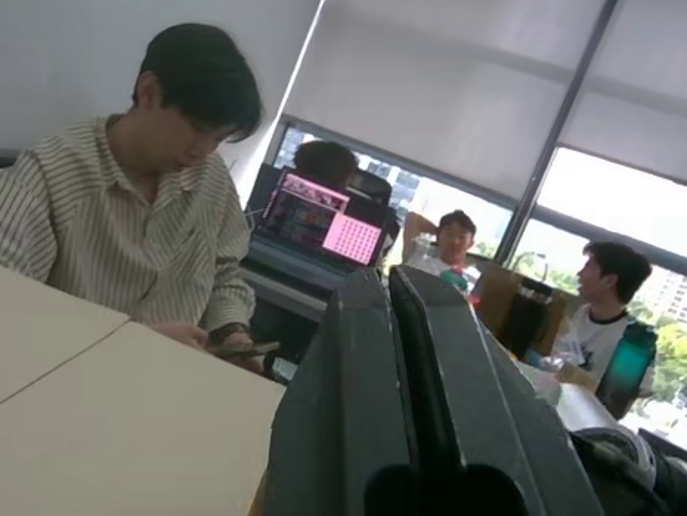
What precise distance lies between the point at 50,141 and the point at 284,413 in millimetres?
979

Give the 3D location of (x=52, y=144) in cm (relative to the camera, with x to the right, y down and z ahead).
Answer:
(-46.7, -18.2, 90.6)

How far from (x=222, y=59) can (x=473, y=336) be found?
35.45 inches

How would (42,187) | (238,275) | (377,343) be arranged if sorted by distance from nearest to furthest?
(377,343) → (42,187) → (238,275)

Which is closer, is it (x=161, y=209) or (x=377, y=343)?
(x=377, y=343)

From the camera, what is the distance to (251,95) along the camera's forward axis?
3.050 ft

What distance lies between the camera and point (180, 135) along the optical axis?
91.7cm

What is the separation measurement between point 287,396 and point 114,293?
37.72 inches

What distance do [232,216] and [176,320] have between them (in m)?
0.259

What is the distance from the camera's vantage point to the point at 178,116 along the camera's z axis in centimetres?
89.8

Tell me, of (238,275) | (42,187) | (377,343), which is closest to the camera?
(377,343)

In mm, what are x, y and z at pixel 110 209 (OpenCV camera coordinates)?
(-382, -79, 934)

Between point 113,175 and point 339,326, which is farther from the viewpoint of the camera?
point 113,175

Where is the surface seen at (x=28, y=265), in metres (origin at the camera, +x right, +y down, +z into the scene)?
(-0.483, 0.012, 0.870)

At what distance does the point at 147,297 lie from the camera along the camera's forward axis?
0.991 meters

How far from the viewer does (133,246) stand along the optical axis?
96.4cm

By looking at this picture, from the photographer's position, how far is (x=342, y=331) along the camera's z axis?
7.3 centimetres

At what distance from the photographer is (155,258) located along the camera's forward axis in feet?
3.247

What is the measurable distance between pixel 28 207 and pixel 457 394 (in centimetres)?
95.9

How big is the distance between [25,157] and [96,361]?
47.4 cm

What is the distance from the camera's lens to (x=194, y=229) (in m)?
1.056

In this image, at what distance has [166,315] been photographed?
99.7 cm
